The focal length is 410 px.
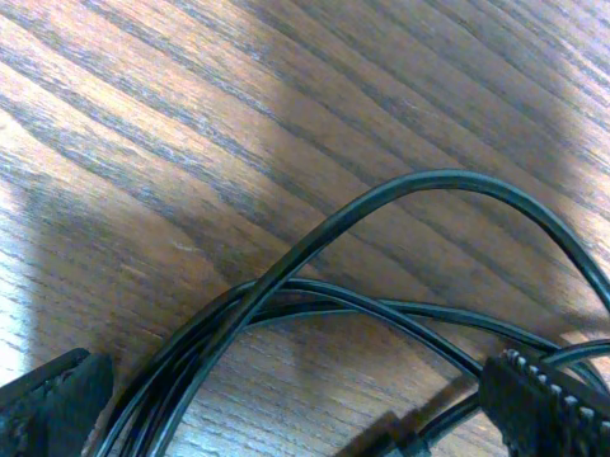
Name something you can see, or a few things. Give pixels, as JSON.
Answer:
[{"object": "black cable", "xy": [447, 180]}]

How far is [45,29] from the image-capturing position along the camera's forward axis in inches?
3.70

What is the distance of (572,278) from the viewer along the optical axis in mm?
122

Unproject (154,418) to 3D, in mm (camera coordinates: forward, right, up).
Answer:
(100, -37, -47)

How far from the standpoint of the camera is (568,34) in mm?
120

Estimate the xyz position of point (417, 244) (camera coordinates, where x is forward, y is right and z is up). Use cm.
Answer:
(11.3, 3.0, -0.4)

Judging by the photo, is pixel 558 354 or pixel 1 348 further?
pixel 558 354

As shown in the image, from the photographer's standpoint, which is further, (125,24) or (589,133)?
(589,133)

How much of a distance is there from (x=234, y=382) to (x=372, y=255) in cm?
4.9

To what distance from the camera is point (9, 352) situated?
95 mm

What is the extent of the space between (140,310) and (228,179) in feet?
0.13

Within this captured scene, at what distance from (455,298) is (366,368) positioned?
31mm

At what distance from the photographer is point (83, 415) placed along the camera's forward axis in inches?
3.39

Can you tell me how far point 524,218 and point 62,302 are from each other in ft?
0.41

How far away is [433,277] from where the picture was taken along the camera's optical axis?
4.49 inches

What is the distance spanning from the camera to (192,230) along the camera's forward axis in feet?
0.33

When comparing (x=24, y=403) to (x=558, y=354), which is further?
(x=558, y=354)

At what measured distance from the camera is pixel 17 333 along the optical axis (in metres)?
0.10
